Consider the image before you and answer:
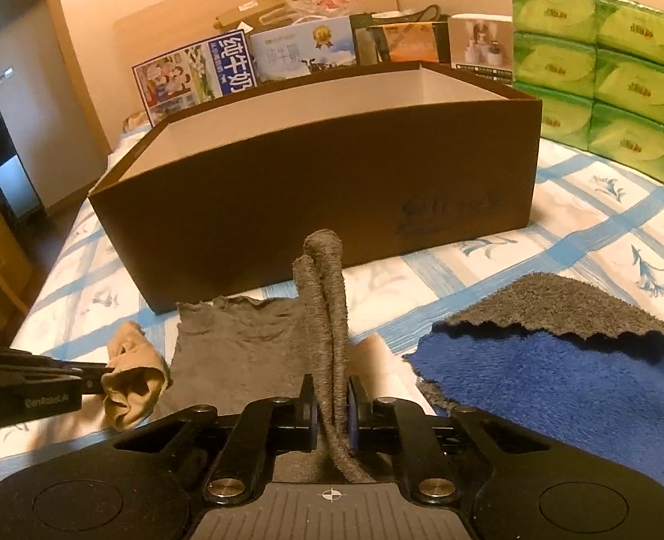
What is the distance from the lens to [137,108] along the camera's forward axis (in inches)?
52.63

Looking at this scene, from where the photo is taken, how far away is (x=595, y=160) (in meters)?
0.372

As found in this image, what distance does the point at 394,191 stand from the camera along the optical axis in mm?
249

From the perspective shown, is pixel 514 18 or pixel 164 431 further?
pixel 514 18

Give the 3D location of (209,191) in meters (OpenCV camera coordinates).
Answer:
(-0.081, -0.053, 0.225)

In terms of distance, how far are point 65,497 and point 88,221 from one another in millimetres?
602

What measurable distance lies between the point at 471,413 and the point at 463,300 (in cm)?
16.3

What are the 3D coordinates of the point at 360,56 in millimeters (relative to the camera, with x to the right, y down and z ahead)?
(62, -476, 694)

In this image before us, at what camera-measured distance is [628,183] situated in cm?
32.0

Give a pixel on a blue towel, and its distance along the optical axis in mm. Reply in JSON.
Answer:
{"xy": [548, 398], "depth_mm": 133}

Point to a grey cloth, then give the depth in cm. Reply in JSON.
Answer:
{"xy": [236, 345], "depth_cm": 22.7}

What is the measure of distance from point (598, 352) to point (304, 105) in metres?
0.414

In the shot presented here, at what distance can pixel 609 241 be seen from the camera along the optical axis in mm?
253

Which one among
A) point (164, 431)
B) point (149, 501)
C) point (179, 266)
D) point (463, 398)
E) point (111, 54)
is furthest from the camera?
point (111, 54)

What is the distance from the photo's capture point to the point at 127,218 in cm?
22.2

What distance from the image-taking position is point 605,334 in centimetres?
13.3

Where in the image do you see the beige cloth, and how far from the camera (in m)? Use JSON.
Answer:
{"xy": [133, 384], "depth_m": 0.204}

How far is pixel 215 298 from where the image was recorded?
27.2 cm

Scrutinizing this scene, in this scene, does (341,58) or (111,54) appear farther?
(111,54)
